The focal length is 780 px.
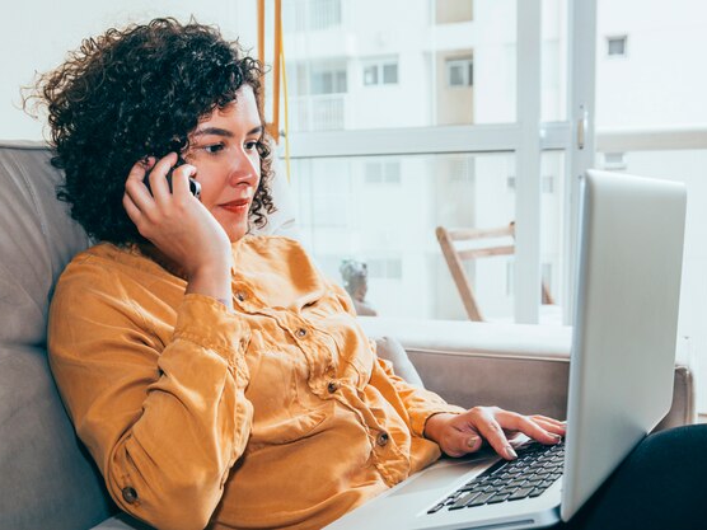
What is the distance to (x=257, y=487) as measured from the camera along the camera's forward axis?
1045 millimetres

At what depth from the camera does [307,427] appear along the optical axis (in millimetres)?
1055

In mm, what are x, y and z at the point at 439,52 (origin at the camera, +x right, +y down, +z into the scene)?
(298, -738, 2723)

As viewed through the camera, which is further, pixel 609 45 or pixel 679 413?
pixel 609 45

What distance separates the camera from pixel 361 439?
1.09 m

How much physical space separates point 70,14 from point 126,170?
118 centimetres

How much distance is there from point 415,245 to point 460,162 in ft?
1.17

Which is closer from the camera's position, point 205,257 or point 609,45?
point 205,257

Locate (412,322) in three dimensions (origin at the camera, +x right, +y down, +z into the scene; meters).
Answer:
(0.13, 0.13, 1.77)

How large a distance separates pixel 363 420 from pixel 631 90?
1972 mm

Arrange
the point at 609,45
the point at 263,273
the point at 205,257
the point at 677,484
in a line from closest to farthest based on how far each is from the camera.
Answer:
the point at 677,484
the point at 205,257
the point at 263,273
the point at 609,45

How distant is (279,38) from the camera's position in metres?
2.70

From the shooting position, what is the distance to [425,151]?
2.76m

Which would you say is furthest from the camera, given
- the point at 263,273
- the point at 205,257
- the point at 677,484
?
the point at 263,273

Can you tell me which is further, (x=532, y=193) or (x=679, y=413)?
(x=532, y=193)

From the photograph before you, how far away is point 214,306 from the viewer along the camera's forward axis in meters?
0.97

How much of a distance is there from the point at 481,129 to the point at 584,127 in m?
0.34

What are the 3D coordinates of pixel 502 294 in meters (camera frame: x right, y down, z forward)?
(0.54, 0.11, 2.83)

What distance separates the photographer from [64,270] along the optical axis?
112 centimetres

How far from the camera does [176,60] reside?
1171mm

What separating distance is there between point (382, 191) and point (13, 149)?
6.08 ft

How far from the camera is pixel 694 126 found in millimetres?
2653

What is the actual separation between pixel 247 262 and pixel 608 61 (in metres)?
1.81
